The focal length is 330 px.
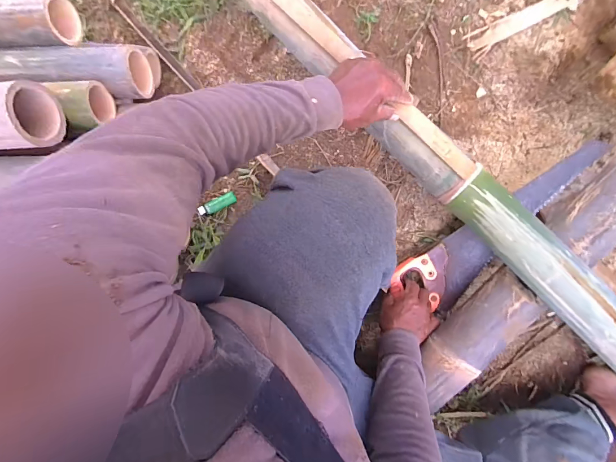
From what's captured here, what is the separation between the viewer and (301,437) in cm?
22.5

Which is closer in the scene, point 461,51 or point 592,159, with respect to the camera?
point 592,159

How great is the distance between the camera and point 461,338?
56.8 cm

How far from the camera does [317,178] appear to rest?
0.312 meters

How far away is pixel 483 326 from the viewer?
551 mm

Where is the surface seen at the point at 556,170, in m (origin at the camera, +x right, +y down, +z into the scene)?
(0.435, -0.106, 0.572)

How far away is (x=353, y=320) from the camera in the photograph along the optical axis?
374 millimetres

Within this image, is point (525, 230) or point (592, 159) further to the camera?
point (592, 159)

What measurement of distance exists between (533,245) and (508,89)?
1.260 feet

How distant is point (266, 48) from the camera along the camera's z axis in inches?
28.25

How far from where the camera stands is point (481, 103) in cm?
67.8

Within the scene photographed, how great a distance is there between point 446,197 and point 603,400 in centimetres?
55.9

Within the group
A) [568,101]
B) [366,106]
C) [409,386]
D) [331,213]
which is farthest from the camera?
[568,101]

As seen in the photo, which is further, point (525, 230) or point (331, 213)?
point (525, 230)

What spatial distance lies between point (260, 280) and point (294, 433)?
0.144 metres

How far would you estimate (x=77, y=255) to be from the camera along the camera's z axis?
0.504ft

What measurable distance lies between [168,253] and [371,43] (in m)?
0.658

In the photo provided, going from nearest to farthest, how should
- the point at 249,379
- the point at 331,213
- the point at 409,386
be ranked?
the point at 249,379, the point at 331,213, the point at 409,386

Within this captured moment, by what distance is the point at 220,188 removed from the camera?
0.726m

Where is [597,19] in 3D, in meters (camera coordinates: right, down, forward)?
(0.581, -0.423, 0.656)

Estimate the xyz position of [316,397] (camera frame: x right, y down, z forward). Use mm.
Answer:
(7, 139, 277)

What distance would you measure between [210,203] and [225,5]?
0.420 m

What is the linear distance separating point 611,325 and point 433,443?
305mm
